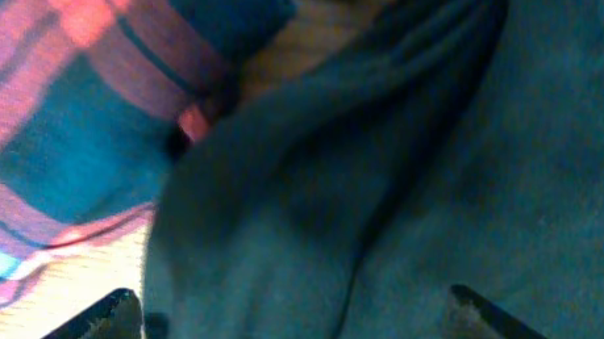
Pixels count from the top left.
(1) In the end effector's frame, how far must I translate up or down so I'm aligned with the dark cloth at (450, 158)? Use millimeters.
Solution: 21 millimeters up
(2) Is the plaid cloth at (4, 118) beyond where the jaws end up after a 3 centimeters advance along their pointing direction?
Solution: yes
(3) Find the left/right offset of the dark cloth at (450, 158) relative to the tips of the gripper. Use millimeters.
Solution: 47 millimeters to the right
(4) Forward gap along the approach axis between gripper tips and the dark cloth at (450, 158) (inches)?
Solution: 1.3 inches
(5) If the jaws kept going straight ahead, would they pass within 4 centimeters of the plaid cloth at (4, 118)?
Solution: no
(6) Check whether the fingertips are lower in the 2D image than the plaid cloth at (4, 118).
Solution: yes
